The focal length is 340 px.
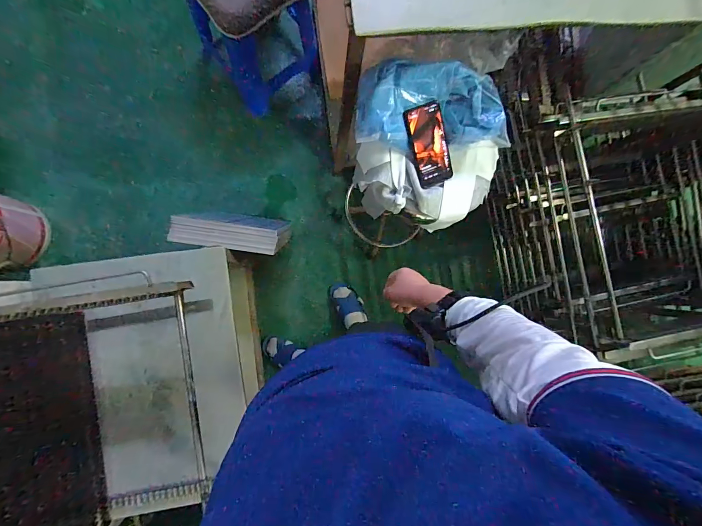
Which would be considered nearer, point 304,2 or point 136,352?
point 136,352

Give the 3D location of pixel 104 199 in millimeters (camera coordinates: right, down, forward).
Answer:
(-949, -244, 1298)

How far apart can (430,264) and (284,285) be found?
0.615m

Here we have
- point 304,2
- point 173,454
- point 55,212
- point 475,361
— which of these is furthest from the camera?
point 55,212

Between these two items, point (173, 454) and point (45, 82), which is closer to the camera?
point (173, 454)

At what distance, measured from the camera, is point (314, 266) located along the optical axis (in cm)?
129.7

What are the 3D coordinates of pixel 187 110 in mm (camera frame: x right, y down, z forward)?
(-629, -587, 1295)

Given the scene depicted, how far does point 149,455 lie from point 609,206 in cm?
136.5

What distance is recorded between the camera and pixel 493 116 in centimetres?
67.8

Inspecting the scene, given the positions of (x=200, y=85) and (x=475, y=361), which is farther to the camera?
(x=200, y=85)

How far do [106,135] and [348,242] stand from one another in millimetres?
988

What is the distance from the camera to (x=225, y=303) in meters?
0.817

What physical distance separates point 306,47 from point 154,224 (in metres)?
0.896

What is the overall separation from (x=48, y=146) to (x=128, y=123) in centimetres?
28.3

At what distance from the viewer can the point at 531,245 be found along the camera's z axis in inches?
39.88

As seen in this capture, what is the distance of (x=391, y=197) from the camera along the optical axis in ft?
2.361

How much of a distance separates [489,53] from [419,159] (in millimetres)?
236

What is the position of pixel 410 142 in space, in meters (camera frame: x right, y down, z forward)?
(0.123, -0.248, 0.690)

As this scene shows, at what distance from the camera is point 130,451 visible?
74.4 centimetres

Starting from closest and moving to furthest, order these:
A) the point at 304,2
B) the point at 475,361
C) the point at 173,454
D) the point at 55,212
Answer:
1. the point at 475,361
2. the point at 173,454
3. the point at 304,2
4. the point at 55,212

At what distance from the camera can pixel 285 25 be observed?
1.152 meters

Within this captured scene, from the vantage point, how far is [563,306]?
0.935 metres

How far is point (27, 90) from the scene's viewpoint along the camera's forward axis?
1.158 metres
